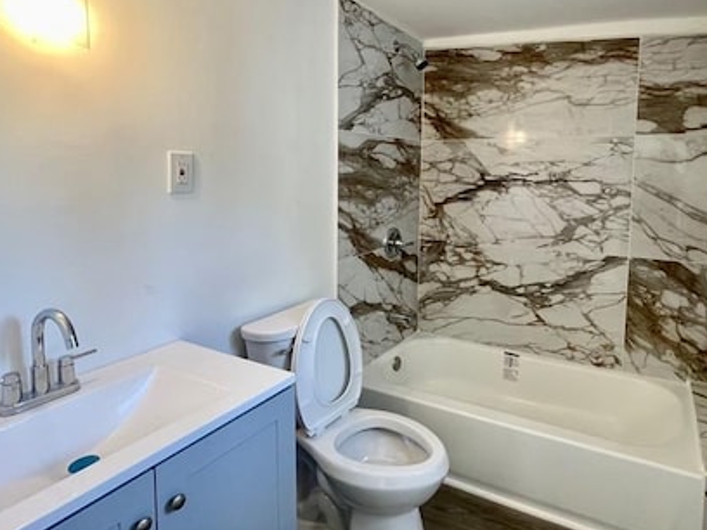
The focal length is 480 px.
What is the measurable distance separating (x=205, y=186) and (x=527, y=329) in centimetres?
196

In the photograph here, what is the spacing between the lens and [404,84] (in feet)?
8.58

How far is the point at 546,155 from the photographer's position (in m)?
2.49

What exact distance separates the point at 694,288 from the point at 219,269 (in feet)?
7.28

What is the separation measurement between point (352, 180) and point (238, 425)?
1348mm

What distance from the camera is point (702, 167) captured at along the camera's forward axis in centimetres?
209

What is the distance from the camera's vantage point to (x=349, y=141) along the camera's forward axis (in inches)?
88.0

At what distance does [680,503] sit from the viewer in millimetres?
1696

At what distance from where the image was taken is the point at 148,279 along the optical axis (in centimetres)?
153

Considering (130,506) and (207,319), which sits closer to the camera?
(130,506)

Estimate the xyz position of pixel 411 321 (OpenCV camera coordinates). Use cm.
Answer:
(38, 34, 301)

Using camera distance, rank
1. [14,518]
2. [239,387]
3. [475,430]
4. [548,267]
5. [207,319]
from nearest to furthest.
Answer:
[14,518]
[239,387]
[207,319]
[475,430]
[548,267]

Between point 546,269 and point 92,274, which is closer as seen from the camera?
point 92,274

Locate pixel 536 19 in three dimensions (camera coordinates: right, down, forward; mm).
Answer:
(935, -1253, 2209)

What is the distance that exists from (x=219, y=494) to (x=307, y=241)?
1.09 metres

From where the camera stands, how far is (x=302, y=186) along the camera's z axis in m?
2.04

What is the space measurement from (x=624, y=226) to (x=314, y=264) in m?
1.61

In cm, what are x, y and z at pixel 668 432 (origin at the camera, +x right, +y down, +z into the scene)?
(149, 78, 215)

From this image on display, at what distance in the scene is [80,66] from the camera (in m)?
1.30

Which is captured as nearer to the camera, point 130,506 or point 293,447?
point 130,506

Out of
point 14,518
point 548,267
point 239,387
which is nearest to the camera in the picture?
point 14,518

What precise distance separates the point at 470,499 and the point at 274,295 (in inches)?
48.9

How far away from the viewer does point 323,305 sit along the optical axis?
187 centimetres
